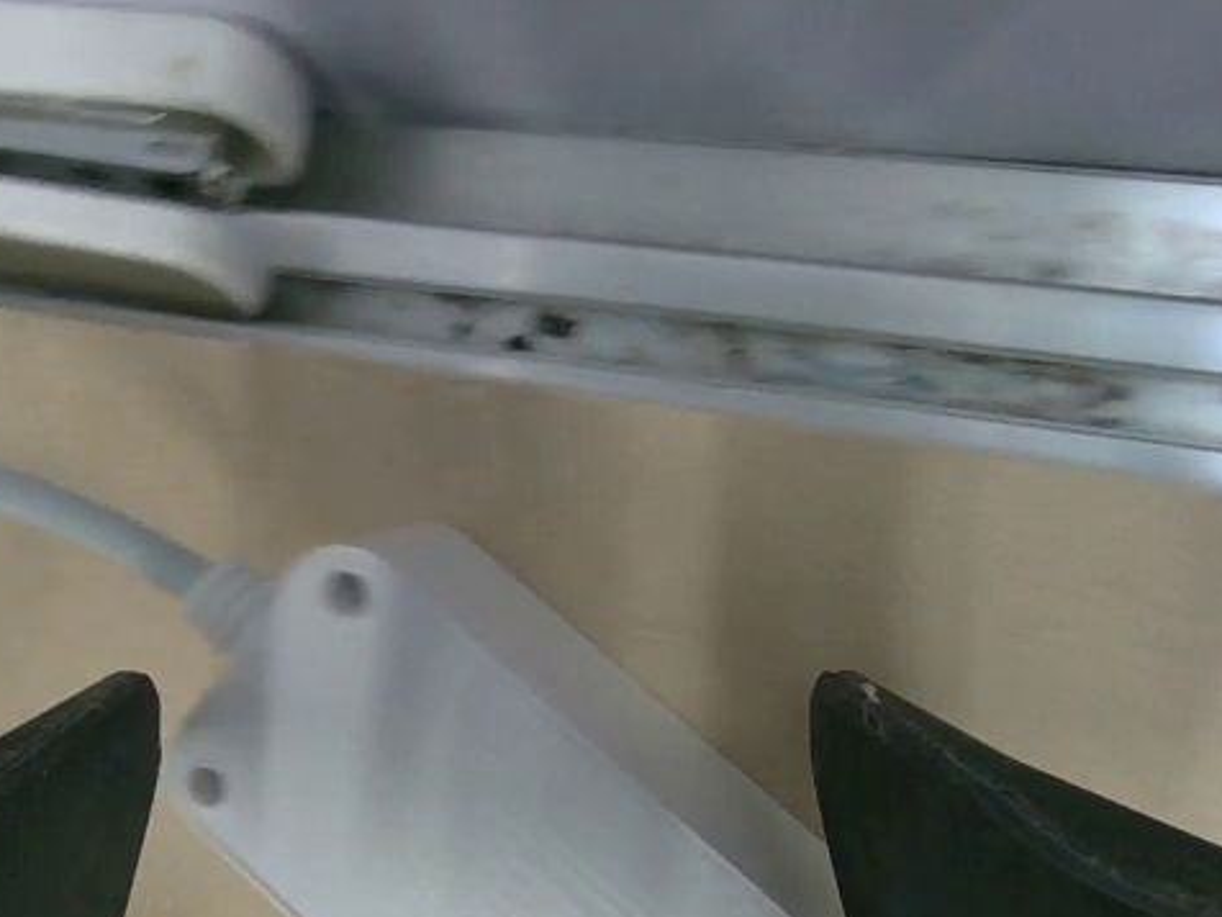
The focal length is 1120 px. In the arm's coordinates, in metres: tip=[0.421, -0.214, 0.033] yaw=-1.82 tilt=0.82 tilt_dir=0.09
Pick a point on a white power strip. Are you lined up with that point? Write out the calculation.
White power strip: at (542, 848)
Going straight down, the gripper lands at: (483, 697)
Error right in the image ≈ 0.010 m
Error up in the image ≈ -0.018 m
Image right, in the arm's axes = (cos(yaw), sin(yaw)) = (cos(-1.82), sin(-1.82)) = (-0.247, -0.969)
Image up, in the arm's axes = (-sin(yaw), cos(yaw)) = (0.969, -0.247)
Move = error right * image right + error up * image up = 0.010 * (-0.247, -0.969) + (-0.018) * (0.969, -0.247) = (-0.020, -0.005) m
New position = tip + move = (0.421, -0.214) + (-0.020, -0.005) = (0.401, -0.219) m
Length of the move = sqrt((-0.020)^2 + (-0.005)^2) = 0.021 m
Lined up (within 0.02 m)? 0.021 >= 0.02, so no
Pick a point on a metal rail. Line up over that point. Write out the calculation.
Metal rail: at (928, 283)
Going straight down, the gripper lands at: (483, 697)
Error right in the image ≈ 0.054 m
Error up in the image ≈ 0.056 m
Image right, in the arm's axes = (cos(yaw), sin(yaw)) = (cos(-1.82), sin(-1.82)) = (-0.247, -0.969)
Image up, in the arm's axes = (-sin(yaw), cos(yaw)) = (0.969, -0.247)
Move = error right * image right + error up * image up = 0.054 * (-0.247, -0.969) + 0.056 * (0.969, -0.247) = (0.041, -0.066) m
New position = tip + move = (0.421, -0.214) + (0.041, -0.066) = (0.462, -0.280) m
Length of the move = sqrt(0.041^2 + (-0.066)^2) = 0.078 m
Lined up before moving (within 0.02 m)? 0.078 >= 0.02, so no
